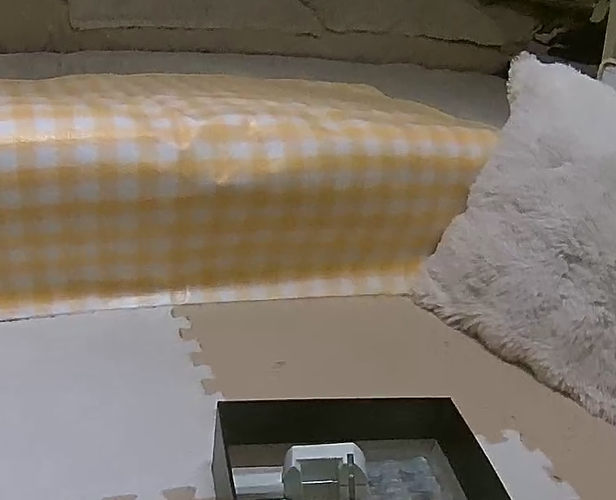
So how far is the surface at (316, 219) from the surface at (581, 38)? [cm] About 175.0 centimeters.
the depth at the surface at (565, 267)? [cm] About 64.6 centimeters.
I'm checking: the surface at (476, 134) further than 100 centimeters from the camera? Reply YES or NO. NO
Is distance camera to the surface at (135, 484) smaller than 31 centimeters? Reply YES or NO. NO
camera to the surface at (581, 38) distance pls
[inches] Roughly 76.4 inches.
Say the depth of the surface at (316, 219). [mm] Maybe 709 millimeters.
